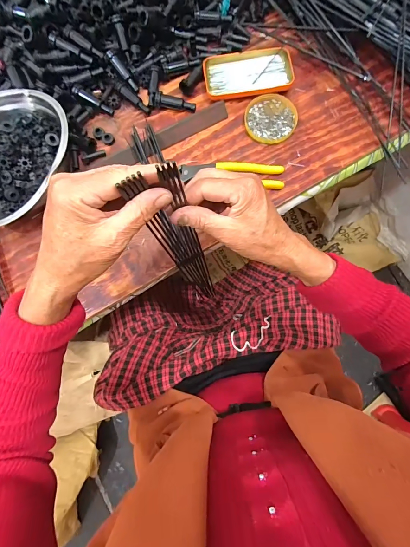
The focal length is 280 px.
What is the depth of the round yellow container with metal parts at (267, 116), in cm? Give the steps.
Endpoints: (244, 119), (298, 119)
True size ~ 8.9 cm
Apparent size = 298 - 244 = 54 px
Depth = focal length * true size / apparent size = 280 * 8.9 / 54 = 46.1 cm
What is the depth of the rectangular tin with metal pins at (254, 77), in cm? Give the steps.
Endpoints: (204, 80), (292, 67)
True size ~ 15.1 cm
Apparent size = sqrt((292 - 204)**2 + (80 - 67)**2) = 89 px
Depth = focal length * true size / apparent size = 280 * 15.1 / 89 = 47.5 cm
